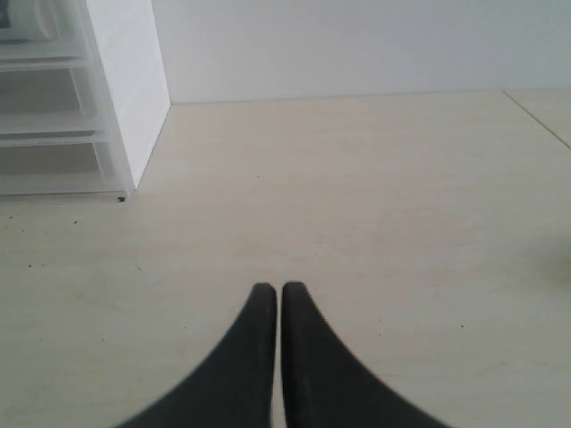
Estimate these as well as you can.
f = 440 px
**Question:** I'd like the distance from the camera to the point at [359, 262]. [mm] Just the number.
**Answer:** 380

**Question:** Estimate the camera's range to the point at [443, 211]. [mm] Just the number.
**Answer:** 434

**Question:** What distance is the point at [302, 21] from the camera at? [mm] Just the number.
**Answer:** 607

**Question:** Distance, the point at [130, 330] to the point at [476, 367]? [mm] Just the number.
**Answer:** 246

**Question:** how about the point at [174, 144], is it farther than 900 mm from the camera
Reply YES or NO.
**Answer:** NO

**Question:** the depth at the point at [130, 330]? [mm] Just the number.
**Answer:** 330

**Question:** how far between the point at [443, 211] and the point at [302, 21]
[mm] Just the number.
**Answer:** 335

